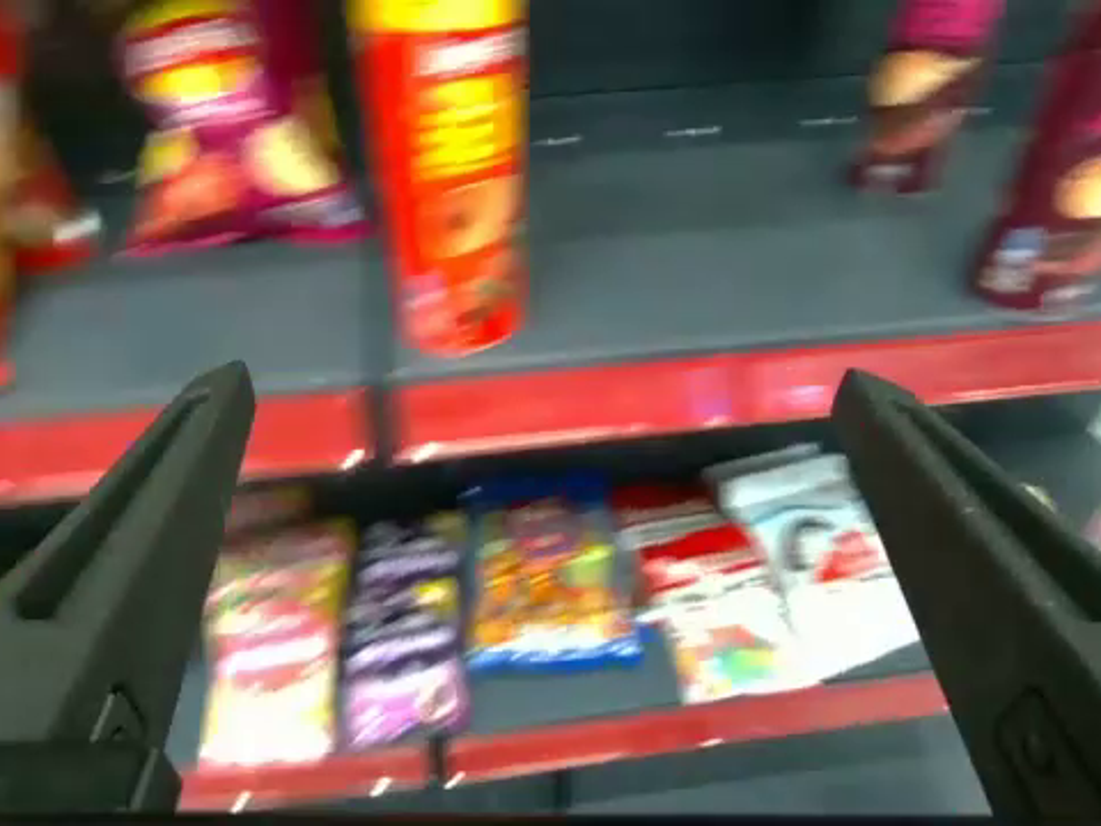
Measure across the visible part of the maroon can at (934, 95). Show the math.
True size ≈ 6.7 cm
Opposite edges: (874, 73), (967, 107)
Apparent size = √((967 − 874)² + (107 − 73)²) = 99 px
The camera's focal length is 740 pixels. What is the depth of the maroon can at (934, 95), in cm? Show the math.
Depth = focal length × true size ÷ apparent size = 740 × 6.7 ÷ 99 = 50.1 cm
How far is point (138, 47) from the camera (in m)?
0.489
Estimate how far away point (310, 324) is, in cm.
44.8
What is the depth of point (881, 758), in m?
1.069
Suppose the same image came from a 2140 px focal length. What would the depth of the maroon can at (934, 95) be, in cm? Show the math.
Depth = focal length × true size ÷ apparent size = 2140 × 6.7 ÷ 99 = 144.8 cm
